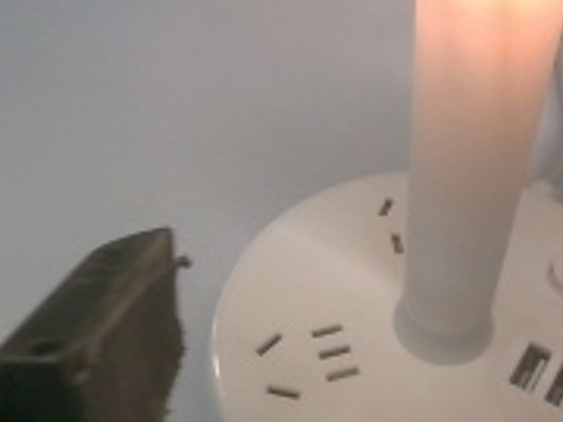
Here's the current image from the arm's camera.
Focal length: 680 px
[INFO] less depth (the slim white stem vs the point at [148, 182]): The slim white stem.
